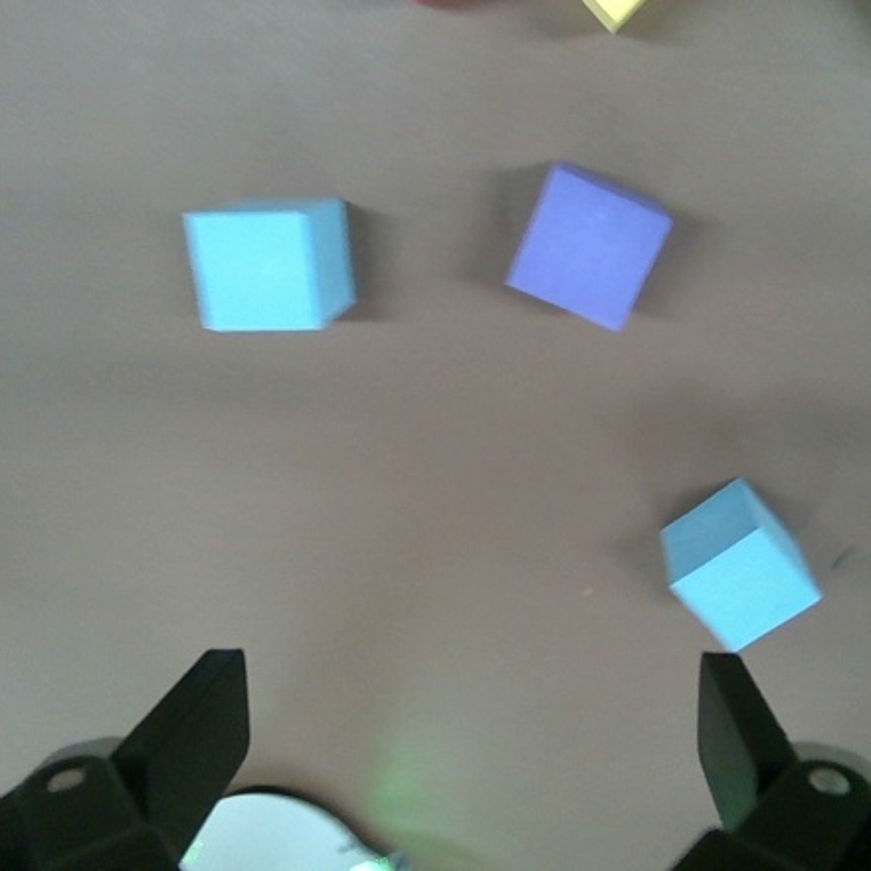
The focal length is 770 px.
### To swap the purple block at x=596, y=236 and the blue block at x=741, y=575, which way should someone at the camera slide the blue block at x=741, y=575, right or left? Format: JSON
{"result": "left"}

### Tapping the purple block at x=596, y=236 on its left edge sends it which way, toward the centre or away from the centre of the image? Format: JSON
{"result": "away from the centre"}

